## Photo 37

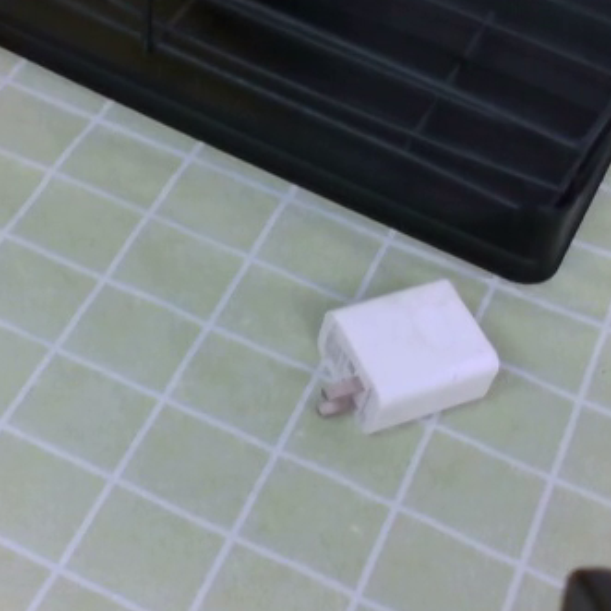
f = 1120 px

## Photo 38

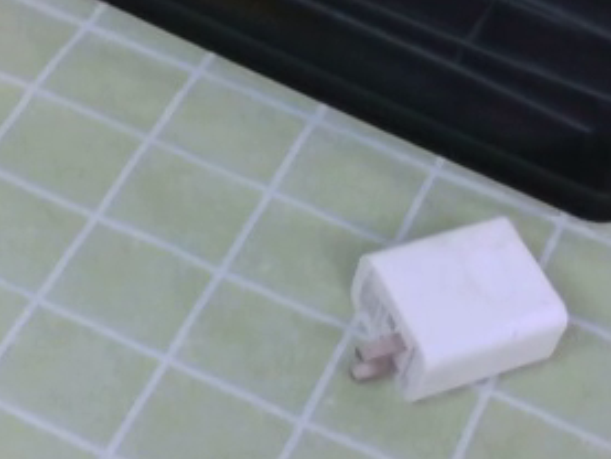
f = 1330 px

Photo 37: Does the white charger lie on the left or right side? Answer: right
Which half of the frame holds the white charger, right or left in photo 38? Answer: right
